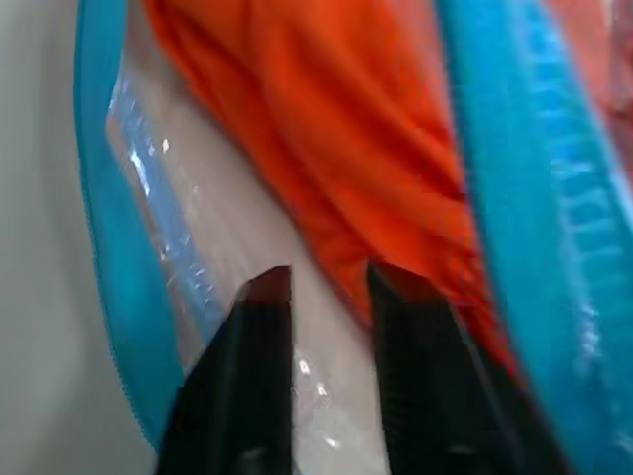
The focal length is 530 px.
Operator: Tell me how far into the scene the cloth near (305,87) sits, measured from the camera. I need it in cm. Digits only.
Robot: 13.4
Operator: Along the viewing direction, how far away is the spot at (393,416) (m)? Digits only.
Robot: 0.077
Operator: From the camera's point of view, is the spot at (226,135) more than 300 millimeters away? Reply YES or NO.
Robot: NO.
